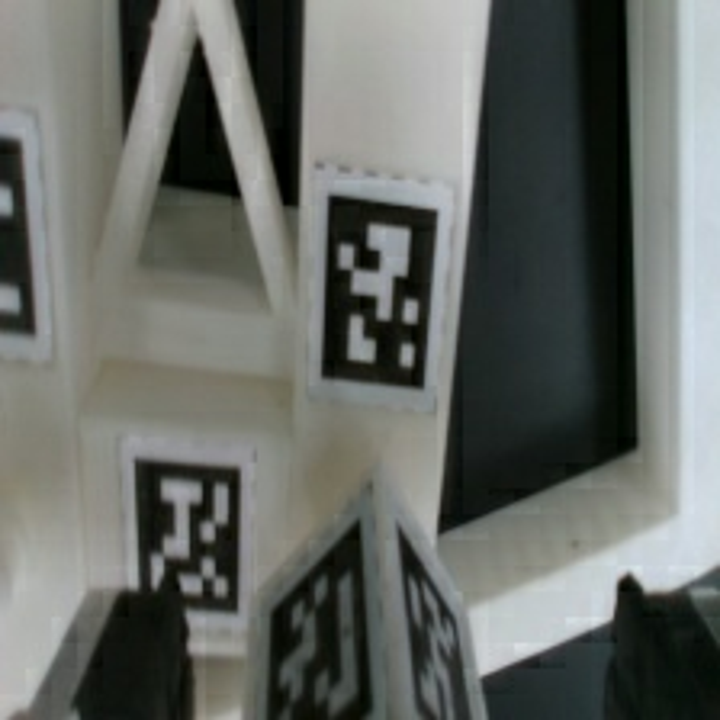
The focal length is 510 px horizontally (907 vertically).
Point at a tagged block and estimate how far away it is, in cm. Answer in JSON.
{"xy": [364, 621], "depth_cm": 8.2}
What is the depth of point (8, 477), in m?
0.101
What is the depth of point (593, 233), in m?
0.202
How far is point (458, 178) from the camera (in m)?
0.096
